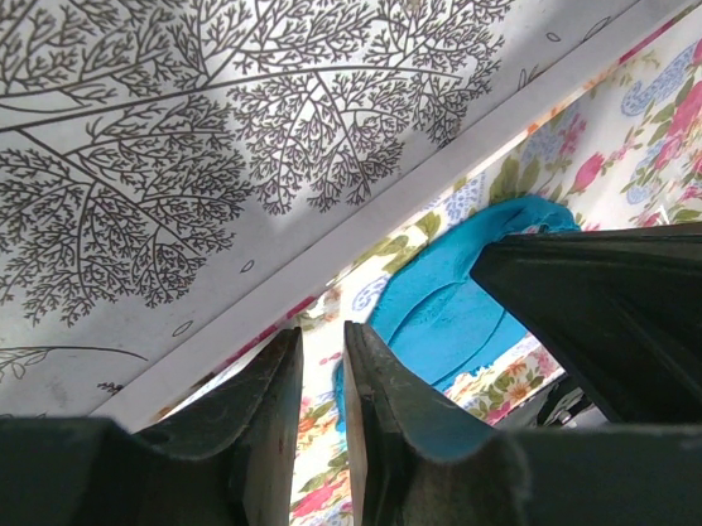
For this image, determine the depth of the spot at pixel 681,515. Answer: The camera is 1.2 in from the spot at pixel 681,515.
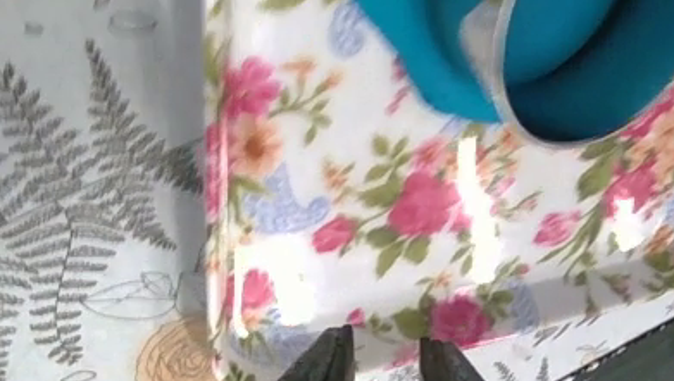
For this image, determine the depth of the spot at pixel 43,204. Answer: The camera is 7.3 in from the spot at pixel 43,204.
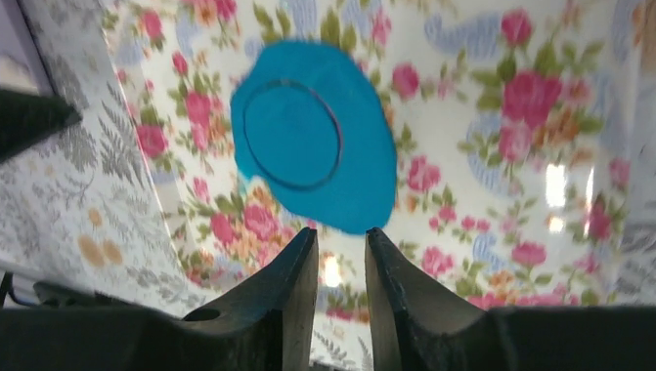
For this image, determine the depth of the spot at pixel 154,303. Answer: The camera is 16.7 in from the spot at pixel 154,303.
